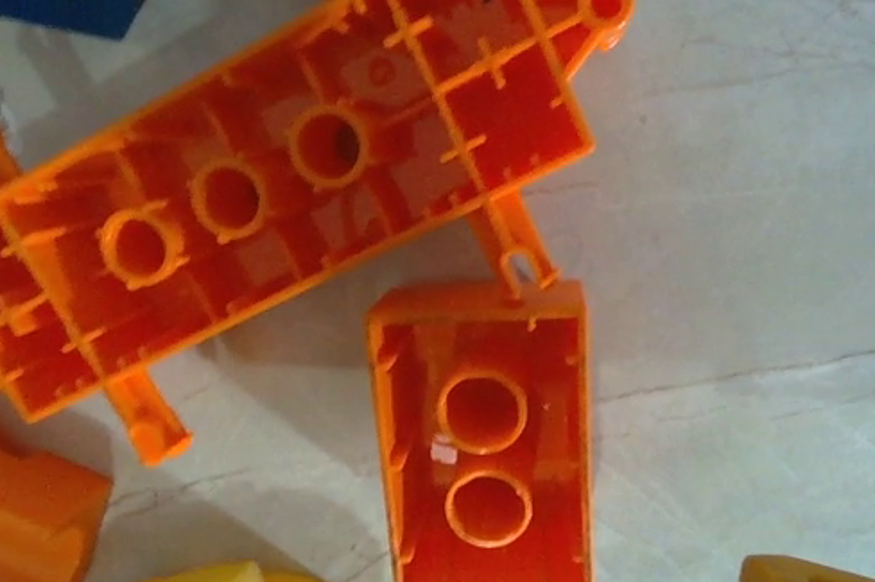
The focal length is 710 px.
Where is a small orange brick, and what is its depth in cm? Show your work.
Position in the image: (483, 464)
Endpoints: (378, 441), (590, 439)
Size in the image = sqrt((590 - 378)^2 + (441 - 439)^2) = 212 px
Physical size ≈ 3.1 cm
Distance = focal length * physical size / size in the image = 710 * 3.1 / 212 = 10.4 cm
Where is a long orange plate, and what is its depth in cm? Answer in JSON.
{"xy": [266, 187], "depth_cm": 9.7}
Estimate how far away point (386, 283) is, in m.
0.12
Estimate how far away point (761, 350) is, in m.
0.12
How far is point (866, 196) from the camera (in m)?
0.11
